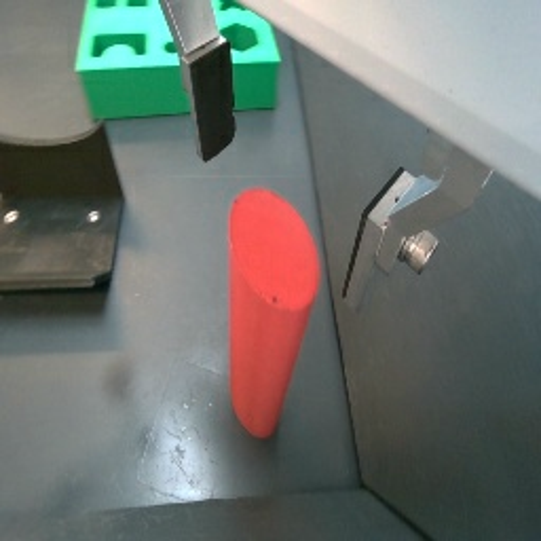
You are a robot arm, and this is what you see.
The spot at pixel x=370, y=197 is at a depth of 12.1 inches.
As for the spot at pixel x=77, y=506 and the spot at pixel x=322, y=117, the farther away is the spot at pixel x=322, y=117.
The camera is separated from the spot at pixel x=457, y=68 by 2.5 inches.
